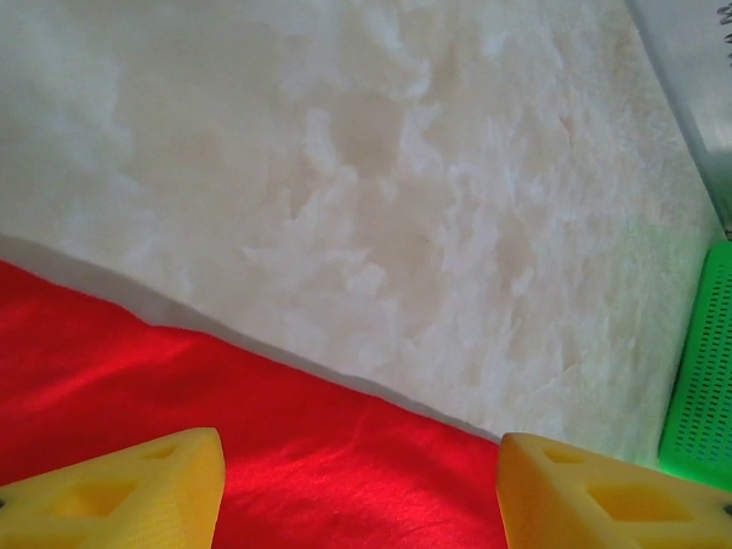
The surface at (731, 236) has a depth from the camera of 28.2 in.
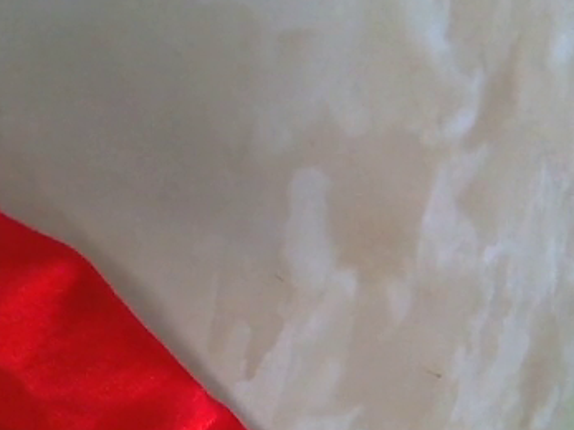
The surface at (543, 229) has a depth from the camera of 8.6 in.
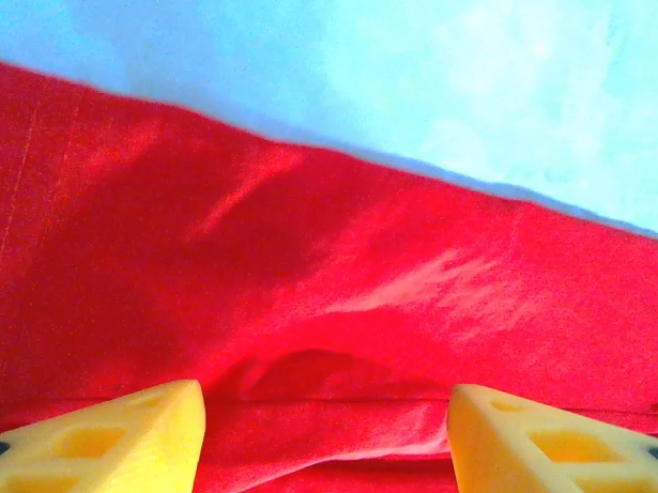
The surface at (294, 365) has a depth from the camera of 5.3 in.
